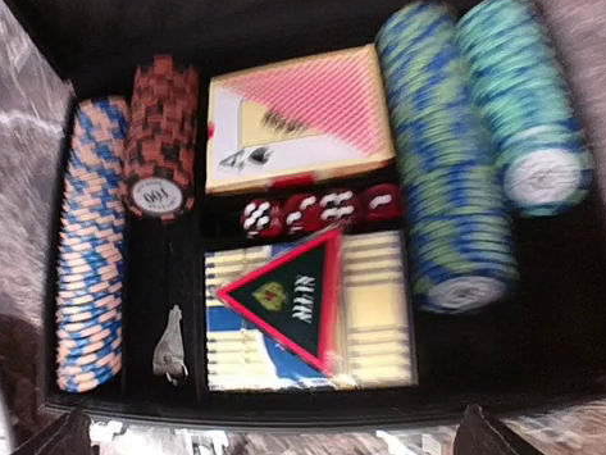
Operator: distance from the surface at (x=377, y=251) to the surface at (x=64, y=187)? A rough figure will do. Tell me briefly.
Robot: Roughly 18 centimetres in a straight line.
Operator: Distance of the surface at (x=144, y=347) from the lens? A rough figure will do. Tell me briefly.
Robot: Roughly 22 centimetres.
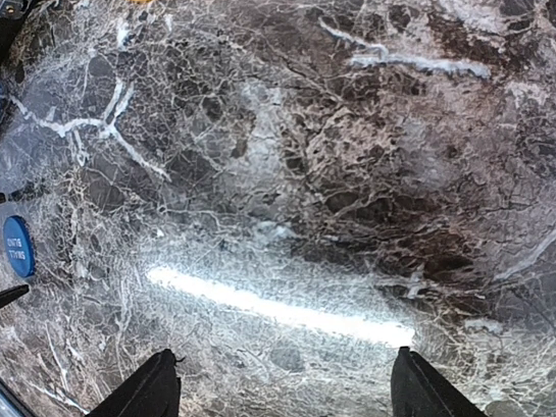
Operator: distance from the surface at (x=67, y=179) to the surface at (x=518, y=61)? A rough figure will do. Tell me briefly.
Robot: Roughly 22 centimetres in a straight line.
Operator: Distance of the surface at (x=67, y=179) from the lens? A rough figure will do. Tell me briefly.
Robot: Roughly 18 centimetres.
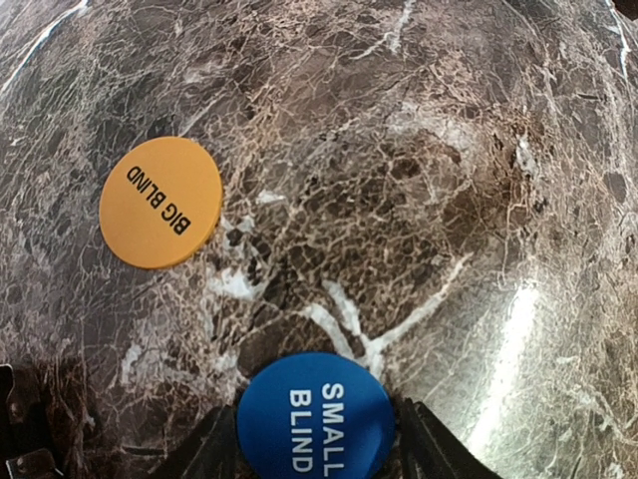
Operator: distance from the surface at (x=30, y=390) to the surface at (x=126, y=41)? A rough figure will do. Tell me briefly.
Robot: Roughly 17 centimetres in a straight line.
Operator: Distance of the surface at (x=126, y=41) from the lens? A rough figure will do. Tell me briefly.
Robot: Roughly 14 centimetres.
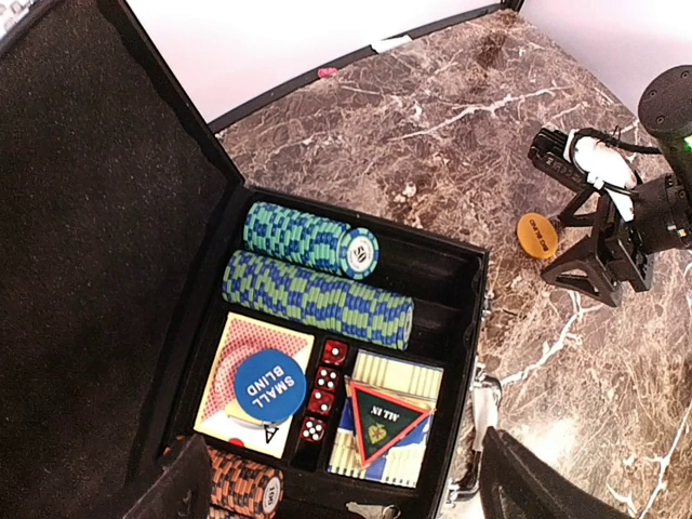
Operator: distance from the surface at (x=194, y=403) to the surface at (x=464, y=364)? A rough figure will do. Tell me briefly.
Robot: Roughly 19 centimetres in a straight line.
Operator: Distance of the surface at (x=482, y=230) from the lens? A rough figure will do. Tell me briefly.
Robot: Roughly 33 centimetres.
